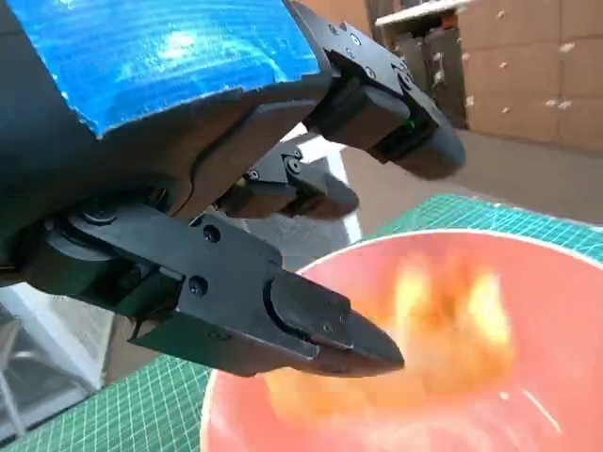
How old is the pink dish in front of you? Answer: Can't tell from the photo.
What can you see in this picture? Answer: A black robotic hand with blue tape on it reaches over a pink bowl holding something blurry and orange-yellow, with brown drawers in the background.
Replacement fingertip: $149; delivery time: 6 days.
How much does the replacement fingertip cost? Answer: The replacement fingertip costs $149.
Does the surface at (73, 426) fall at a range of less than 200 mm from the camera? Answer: no
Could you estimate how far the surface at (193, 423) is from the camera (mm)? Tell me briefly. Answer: Approximately 278 mm.
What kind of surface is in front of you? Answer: It is a green mat marked with a grid of pale lines.
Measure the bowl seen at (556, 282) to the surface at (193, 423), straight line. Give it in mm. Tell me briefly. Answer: Approximately 260 mm.
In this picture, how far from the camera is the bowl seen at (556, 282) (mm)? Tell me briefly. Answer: Maybe 190 mm.
